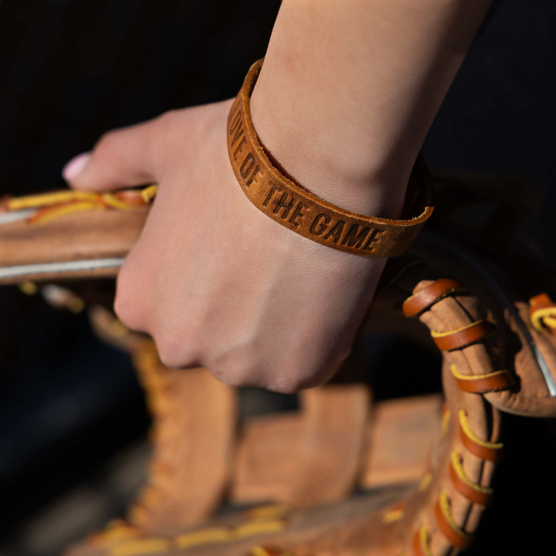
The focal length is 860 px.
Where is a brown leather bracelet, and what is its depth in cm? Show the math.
Position in the image: (310, 204)
Endpoints: (228, 144), (408, 244)
Apparent size = √((408 − 228)² + (244 − 144)²) = 206 px
Actual size ≈ 6.0 cm
Distance from the camera = focal length × actual size / apparent size = 860 × 6.0 / 206 = 25.0 cm
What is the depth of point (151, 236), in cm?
28.4
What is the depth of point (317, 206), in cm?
24.5
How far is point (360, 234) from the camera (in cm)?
25.0
